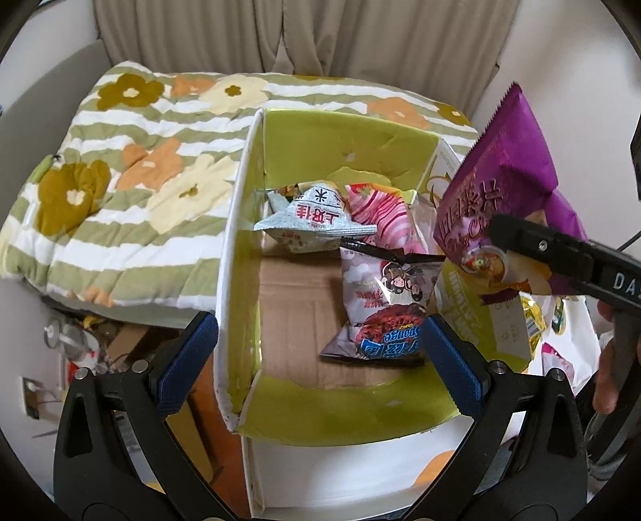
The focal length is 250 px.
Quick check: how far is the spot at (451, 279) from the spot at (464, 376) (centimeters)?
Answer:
About 24 centimeters, straight-line.
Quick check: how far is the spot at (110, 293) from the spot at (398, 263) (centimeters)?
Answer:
About 58 centimeters, straight-line.
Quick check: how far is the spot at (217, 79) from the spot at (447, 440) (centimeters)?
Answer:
About 135 centimeters, straight-line.
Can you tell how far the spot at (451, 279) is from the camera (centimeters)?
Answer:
I'd estimate 27 centimeters.
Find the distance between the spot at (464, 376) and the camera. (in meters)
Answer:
Close to 0.06 meters.
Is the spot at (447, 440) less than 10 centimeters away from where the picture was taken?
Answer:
No.
